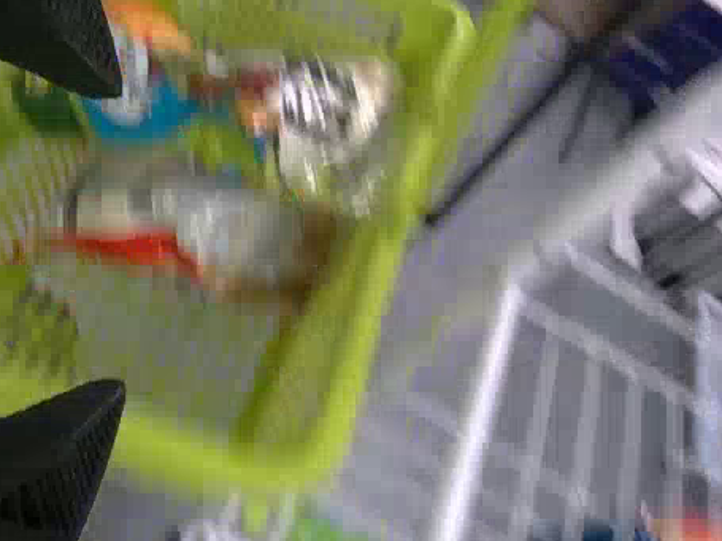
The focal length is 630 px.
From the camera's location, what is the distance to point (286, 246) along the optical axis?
1.270 ft

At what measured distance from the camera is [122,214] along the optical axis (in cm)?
38.5

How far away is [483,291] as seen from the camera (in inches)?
12.37

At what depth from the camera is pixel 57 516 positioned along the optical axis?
130mm

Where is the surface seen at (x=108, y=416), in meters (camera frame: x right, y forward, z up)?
(-0.060, 0.151, -0.035)

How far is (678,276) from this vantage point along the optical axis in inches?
73.30

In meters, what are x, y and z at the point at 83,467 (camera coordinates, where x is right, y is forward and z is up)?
(-0.060, 0.138, -0.043)

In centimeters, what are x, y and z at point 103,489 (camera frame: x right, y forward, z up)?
(-42.2, 104.2, -35.9)

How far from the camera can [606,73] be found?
2162 millimetres

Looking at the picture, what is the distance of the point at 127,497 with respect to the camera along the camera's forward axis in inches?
41.08

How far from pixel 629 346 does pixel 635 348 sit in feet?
0.066

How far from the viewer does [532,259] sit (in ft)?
0.940

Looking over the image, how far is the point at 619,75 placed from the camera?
2139 millimetres

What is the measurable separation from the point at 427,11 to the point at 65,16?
31.3cm
